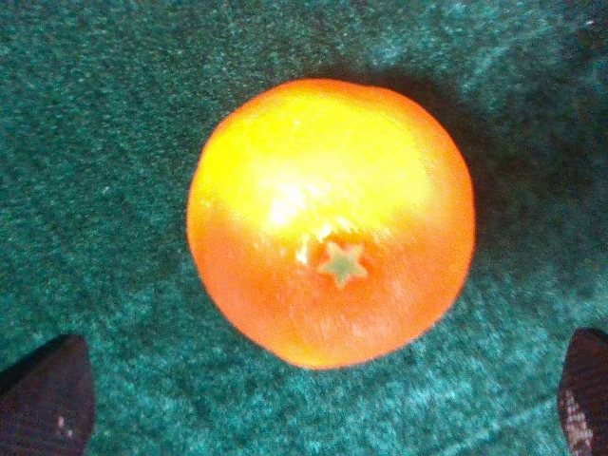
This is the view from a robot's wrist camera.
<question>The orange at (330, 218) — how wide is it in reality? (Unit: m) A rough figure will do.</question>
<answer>approx. 0.07 metres</answer>
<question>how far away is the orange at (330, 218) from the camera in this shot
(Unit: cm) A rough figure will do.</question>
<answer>approx. 13 centimetres</answer>
